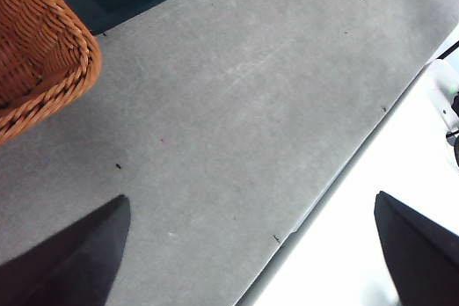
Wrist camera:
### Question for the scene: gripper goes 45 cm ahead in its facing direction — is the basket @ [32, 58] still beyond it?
No

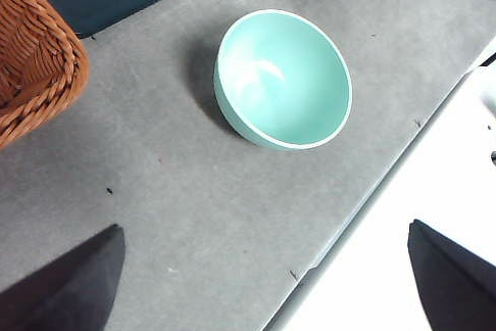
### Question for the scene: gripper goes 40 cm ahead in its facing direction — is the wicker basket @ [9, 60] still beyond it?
No

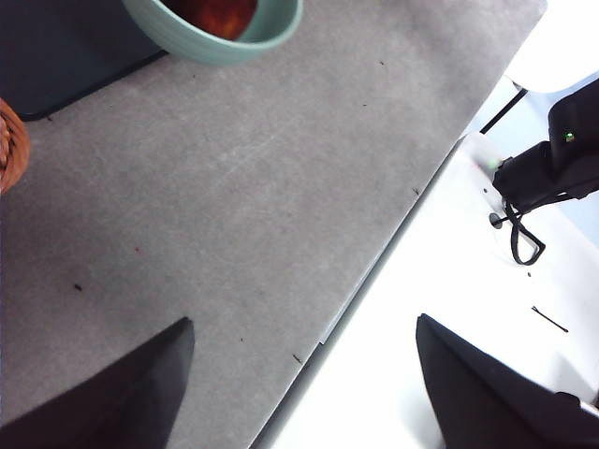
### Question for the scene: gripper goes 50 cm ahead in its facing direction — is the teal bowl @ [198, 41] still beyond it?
No

